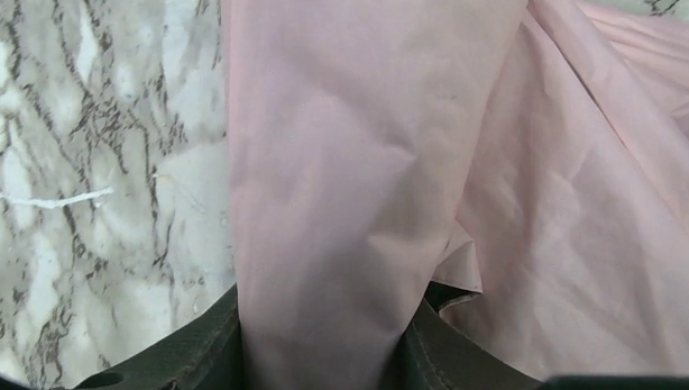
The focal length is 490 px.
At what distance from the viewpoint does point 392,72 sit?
91 millimetres

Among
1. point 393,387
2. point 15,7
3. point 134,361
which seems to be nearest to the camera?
point 134,361

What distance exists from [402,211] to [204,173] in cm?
8.1

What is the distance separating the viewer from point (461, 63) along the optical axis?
95 millimetres

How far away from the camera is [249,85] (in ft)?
0.32

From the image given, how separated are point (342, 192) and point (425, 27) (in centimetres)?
3.4

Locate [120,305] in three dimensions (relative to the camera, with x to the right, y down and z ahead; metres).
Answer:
(-0.074, 0.036, 0.158)

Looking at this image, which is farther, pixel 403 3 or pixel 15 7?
pixel 15 7

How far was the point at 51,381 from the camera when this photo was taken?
161 mm

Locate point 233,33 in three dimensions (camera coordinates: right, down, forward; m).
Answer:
(-0.022, -0.032, 0.099)

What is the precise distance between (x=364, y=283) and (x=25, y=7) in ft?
0.43

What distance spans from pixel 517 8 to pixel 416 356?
71 mm

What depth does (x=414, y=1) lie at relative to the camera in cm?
9.0

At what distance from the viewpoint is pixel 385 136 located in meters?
0.09

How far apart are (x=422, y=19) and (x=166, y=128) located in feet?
0.31

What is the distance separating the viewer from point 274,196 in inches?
3.78

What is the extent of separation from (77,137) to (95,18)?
1.41 inches

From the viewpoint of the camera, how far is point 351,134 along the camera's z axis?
0.303 feet

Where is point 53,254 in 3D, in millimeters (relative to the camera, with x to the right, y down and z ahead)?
(-94, 19, 155)

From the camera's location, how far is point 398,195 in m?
0.10

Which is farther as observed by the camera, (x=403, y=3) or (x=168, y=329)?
(x=168, y=329)

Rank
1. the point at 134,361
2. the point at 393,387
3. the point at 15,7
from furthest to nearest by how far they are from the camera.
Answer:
the point at 15,7, the point at 393,387, the point at 134,361
